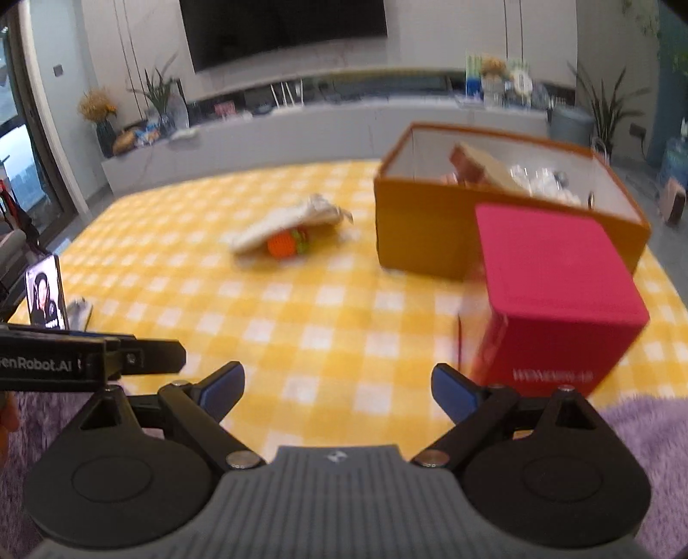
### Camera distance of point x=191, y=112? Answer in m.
Estimated at 1.795 m.

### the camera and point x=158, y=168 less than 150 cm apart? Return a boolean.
False

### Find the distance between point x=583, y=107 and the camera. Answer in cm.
Its depth is about 128.7 cm.

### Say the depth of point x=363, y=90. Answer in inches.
Around 63.0 in.

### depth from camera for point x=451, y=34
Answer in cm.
Close to 124.6 cm.

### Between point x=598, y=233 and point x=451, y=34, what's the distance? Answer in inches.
It's about 68.5 in.

